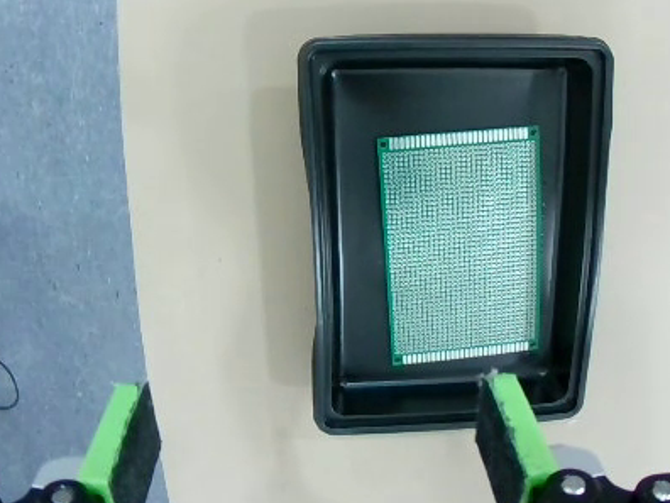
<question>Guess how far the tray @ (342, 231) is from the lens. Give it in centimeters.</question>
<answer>Roughly 29.5 cm.</answer>
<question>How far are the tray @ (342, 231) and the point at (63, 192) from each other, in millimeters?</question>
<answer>Around 1032 mm.</answer>
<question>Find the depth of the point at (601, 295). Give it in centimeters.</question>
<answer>I'd say 31.2 cm.</answer>
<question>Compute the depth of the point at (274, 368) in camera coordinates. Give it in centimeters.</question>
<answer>The depth is 32.1 cm.</answer>
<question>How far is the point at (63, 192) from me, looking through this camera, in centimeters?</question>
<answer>Its depth is about 115.7 cm.</answer>
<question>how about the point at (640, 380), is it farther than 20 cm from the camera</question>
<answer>yes</answer>
